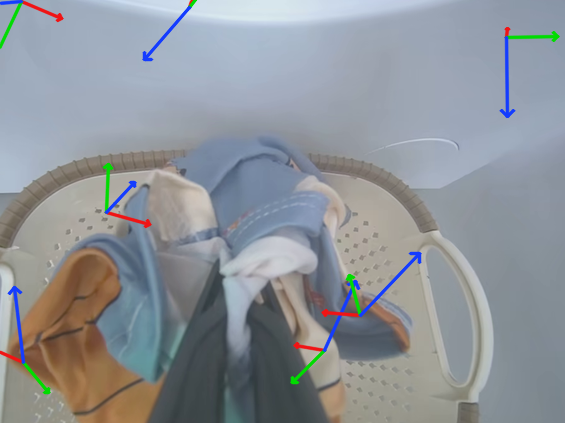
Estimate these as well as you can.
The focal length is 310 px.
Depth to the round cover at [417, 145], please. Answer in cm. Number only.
28.3

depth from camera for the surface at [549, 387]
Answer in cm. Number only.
36.2

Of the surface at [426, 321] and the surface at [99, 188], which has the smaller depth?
surface at [99, 188]

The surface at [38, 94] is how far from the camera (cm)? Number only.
15.1

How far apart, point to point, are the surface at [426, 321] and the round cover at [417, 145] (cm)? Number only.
14.5

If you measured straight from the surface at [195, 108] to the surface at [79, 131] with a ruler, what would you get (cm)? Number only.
7.9

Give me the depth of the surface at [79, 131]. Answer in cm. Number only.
18.7

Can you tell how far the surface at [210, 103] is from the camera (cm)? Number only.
18.4

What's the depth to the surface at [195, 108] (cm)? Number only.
18.6

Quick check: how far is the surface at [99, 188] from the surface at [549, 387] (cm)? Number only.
49.4

